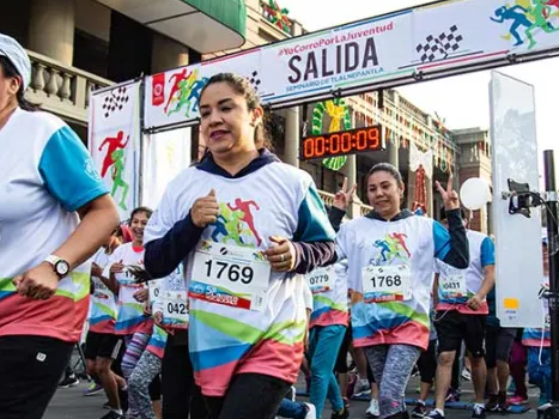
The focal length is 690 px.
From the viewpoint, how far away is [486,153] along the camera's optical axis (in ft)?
131

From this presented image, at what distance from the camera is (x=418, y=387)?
1011 cm

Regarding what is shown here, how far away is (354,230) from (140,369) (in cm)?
194

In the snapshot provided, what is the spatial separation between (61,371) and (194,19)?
50.2 feet

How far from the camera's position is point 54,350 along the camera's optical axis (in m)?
2.32

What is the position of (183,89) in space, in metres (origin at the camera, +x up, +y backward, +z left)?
(1.85, -10.76, 1.48)

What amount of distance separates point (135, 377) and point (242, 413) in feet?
9.90

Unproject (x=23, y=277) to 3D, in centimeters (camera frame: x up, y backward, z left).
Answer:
(-22, -221, 82)

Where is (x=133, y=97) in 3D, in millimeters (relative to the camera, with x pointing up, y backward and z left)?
(1838, -11480, 2401)

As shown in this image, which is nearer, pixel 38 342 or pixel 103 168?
pixel 38 342

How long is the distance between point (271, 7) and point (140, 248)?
1737cm

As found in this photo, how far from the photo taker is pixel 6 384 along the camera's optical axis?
2187mm

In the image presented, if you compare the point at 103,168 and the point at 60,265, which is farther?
the point at 103,168

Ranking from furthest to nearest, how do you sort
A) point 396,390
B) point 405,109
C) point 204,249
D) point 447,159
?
point 447,159
point 405,109
point 396,390
point 204,249

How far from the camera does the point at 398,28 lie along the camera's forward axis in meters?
8.63

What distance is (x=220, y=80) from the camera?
112 inches

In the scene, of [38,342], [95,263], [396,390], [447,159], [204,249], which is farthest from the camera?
[447,159]

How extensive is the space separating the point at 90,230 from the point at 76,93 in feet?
42.8

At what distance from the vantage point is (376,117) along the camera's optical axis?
2753cm

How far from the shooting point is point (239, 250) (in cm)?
265

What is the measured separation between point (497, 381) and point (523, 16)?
4.10 m

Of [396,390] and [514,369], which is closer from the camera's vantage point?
[396,390]

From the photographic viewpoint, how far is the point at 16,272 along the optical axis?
7.82ft
